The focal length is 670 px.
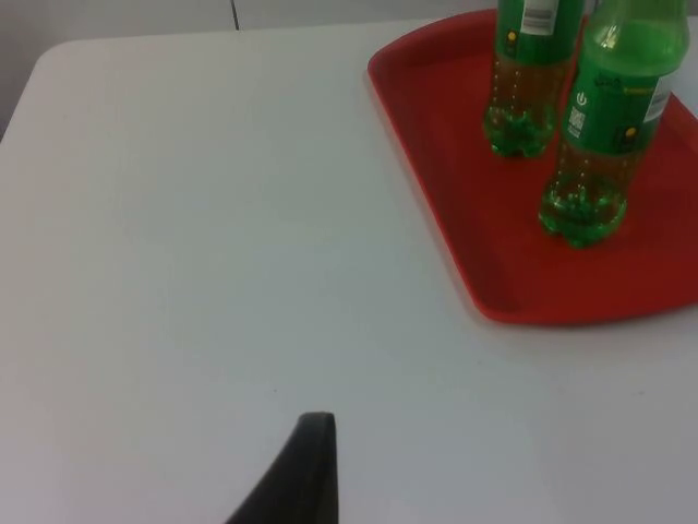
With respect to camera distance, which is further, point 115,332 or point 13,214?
point 13,214

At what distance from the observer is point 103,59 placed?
0.712m

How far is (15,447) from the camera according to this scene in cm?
42.6

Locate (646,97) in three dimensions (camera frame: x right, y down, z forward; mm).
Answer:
(178, -107, 410)

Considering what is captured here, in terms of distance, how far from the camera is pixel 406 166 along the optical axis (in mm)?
586

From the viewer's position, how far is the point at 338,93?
2.163 feet

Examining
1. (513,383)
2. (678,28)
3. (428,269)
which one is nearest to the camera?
(678,28)

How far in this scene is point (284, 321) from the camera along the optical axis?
0.482 meters

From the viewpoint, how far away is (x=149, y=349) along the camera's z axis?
0.470 meters

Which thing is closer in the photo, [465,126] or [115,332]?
[115,332]

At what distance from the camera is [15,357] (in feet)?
1.540

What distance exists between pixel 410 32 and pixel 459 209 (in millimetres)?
238

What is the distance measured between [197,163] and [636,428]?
411mm

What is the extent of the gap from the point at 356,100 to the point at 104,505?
0.423 metres

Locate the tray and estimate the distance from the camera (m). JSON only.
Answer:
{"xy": [458, 197], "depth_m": 0.558}

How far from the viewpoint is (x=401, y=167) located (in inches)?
23.06

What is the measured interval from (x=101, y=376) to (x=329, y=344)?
0.156 m

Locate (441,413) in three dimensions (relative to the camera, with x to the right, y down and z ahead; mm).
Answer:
(57, 89, 431)
